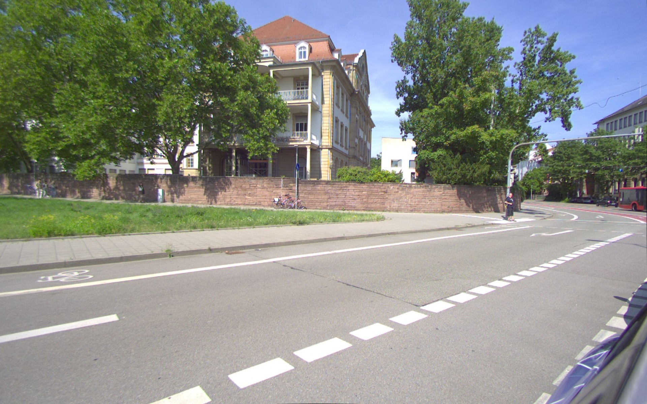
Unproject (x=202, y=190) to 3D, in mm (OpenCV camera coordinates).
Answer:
(-9554, -581, 27304)

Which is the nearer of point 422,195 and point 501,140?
point 422,195

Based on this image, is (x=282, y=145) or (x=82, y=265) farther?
(x=282, y=145)

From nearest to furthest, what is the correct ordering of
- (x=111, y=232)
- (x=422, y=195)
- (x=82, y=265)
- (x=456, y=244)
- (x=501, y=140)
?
1. (x=82, y=265)
2. (x=111, y=232)
3. (x=456, y=244)
4. (x=422, y=195)
5. (x=501, y=140)

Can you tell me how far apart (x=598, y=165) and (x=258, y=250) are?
8214 centimetres

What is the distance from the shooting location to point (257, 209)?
22432mm

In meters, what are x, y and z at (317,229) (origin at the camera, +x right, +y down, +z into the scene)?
(-0.07, 1.16, 12.87)

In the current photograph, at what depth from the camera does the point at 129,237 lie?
9709 millimetres

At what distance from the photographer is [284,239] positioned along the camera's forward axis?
34.3ft

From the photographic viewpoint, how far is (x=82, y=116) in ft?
76.8

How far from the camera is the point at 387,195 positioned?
25.9 m

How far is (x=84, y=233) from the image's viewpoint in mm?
9523

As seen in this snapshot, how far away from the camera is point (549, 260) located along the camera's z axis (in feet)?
27.4

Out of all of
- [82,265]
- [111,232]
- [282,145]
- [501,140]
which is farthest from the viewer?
[282,145]

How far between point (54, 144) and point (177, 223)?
93.0ft

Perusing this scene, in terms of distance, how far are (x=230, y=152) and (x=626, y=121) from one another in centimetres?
8409

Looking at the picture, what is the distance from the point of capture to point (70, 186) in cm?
3238

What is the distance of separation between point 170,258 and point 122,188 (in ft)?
85.9

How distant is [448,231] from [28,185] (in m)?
42.1

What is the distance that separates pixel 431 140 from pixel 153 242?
26316 millimetres

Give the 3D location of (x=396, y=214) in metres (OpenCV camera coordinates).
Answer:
(5.12, 1.07, 22.15)

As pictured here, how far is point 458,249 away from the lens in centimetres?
976
